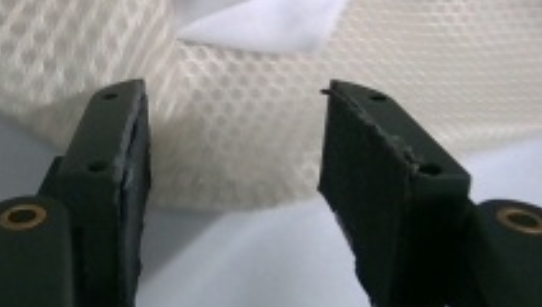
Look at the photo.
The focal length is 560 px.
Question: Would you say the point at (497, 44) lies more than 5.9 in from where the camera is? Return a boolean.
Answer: True

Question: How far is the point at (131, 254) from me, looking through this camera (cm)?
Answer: Estimated at 8.0 cm.

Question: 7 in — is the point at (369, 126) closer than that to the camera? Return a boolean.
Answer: True

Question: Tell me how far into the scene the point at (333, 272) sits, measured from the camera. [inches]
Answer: Maybe 6.1 in.

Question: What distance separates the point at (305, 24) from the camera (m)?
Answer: About 0.151 m from the camera.

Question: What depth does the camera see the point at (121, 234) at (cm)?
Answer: The camera is 7.3 cm from the point at (121, 234).

